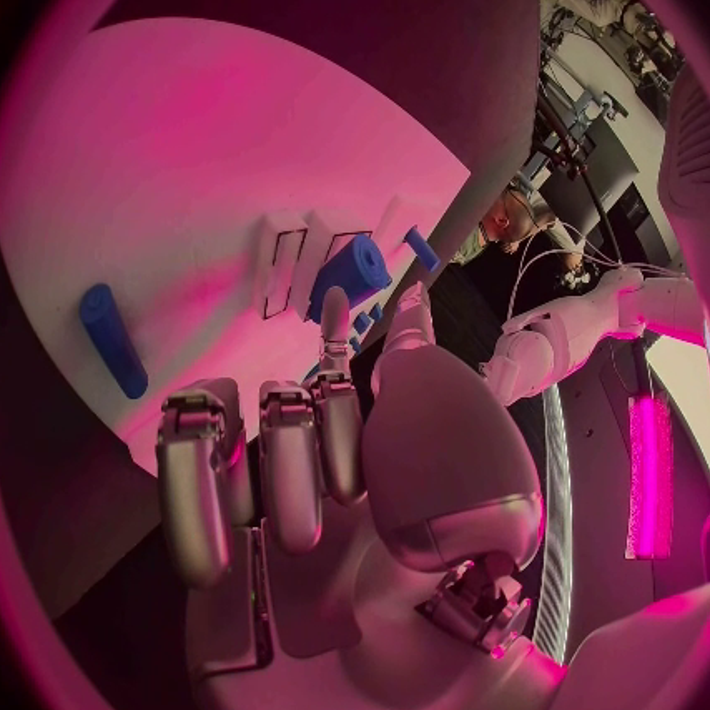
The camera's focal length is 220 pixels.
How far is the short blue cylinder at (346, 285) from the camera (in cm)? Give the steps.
Physical size ≈ 2.8 cm
Edges: (326, 264), (361, 301)
Size in the image = √((361 − 326)² + (301 − 264)²) = 51 px
Depth = focal length × physical size ÷ size in the image = 220 × 2.8 ÷ 51 = 12.1 cm
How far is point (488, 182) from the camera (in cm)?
33.8
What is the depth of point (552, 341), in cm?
29.2
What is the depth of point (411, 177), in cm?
16.2
